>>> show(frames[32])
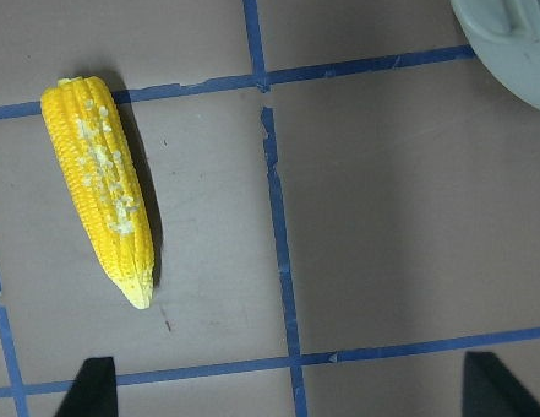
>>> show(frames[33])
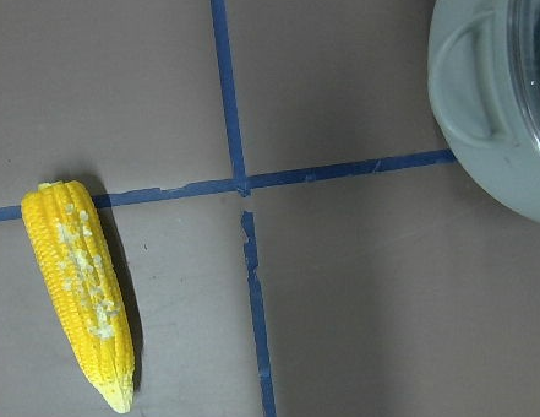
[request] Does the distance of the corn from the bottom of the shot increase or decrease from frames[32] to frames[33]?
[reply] decrease
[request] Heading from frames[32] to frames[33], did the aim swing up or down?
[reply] up
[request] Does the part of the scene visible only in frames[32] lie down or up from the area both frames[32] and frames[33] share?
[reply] down
